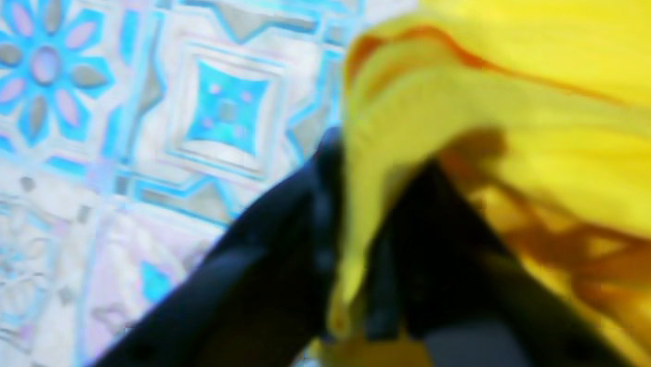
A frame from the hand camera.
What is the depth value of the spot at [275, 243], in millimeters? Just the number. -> 86
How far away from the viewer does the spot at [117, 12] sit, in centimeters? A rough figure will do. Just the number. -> 21
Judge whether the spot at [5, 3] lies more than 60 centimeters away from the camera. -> Nope
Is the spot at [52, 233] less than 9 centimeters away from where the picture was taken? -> Nope
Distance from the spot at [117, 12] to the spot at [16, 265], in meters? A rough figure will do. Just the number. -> 0.11
